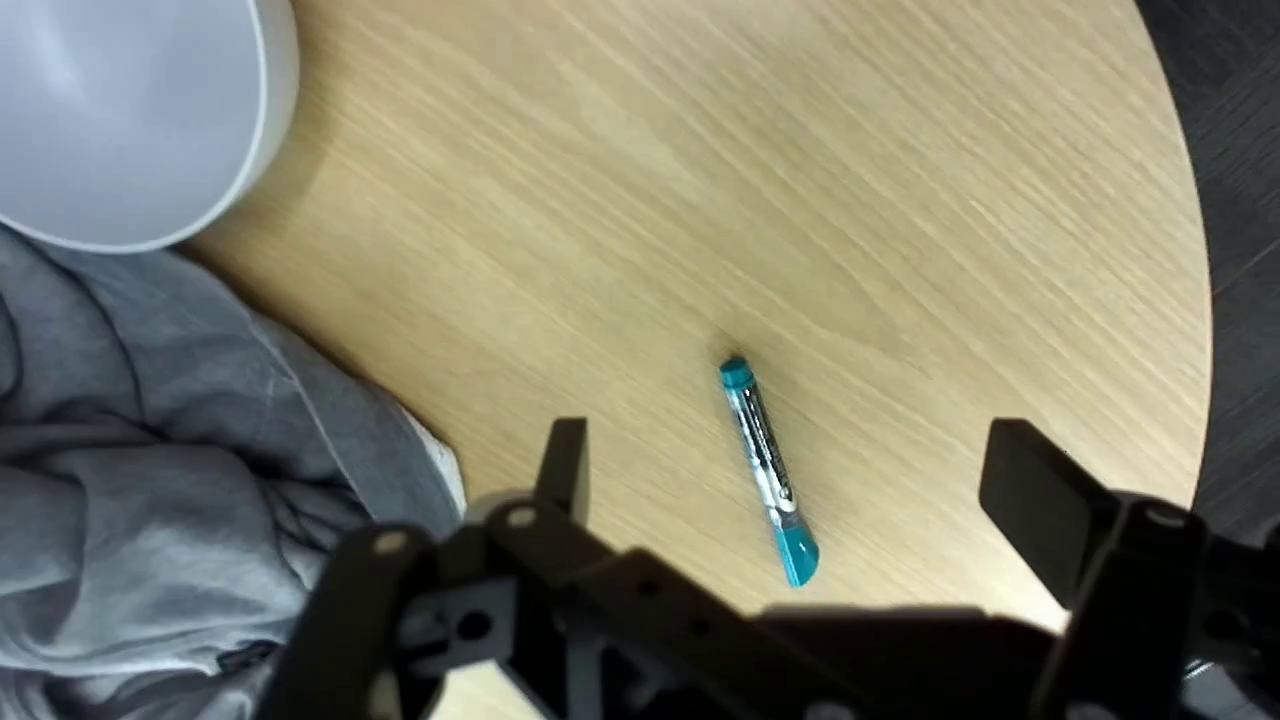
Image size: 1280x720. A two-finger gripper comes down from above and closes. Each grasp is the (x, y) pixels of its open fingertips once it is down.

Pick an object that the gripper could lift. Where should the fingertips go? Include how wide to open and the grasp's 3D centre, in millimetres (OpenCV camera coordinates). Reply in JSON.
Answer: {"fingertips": [[735, 483], [806, 465]], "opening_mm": 39, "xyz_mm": [65, 58, 383]}

